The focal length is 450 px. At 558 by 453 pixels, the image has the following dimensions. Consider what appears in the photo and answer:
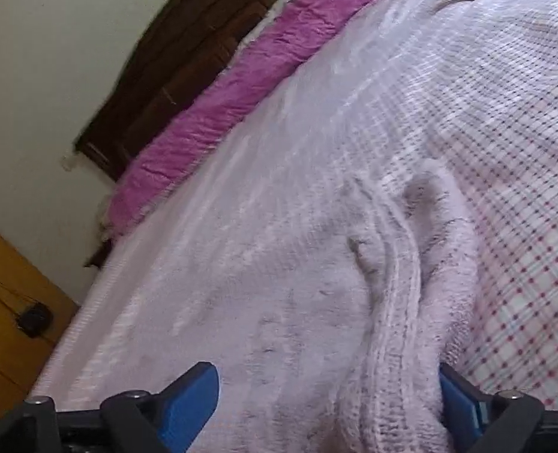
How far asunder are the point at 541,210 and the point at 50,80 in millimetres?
2512

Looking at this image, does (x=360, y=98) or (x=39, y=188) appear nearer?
(x=360, y=98)

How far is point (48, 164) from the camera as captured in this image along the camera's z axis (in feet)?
7.674

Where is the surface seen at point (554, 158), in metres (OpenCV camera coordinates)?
(0.125, -0.034, 0.175)

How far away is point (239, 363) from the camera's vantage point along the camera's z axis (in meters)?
0.240

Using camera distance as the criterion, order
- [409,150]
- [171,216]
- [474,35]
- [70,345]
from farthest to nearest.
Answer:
[171,216] → [70,345] → [474,35] → [409,150]

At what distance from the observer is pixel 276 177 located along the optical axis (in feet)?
1.771

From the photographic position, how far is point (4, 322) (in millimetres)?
2211

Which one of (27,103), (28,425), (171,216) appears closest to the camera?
(28,425)

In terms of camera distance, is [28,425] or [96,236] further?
[96,236]

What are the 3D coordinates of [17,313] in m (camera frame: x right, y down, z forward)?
(-1.582, 0.479, 2.325)

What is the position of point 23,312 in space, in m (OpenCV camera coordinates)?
(-1.564, 0.478, 2.362)

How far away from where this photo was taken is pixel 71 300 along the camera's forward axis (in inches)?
107.49

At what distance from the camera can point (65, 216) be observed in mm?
2484

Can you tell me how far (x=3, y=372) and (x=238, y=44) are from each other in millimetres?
2065

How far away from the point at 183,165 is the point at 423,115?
4.294 feet

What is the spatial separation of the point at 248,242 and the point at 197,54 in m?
1.821

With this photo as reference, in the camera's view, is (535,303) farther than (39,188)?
No

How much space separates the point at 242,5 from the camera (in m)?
1.914

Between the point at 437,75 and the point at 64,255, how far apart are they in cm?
271.3

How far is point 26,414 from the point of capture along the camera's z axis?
0.078 metres

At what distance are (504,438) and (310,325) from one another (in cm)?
15.1

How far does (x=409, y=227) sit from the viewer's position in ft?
0.695
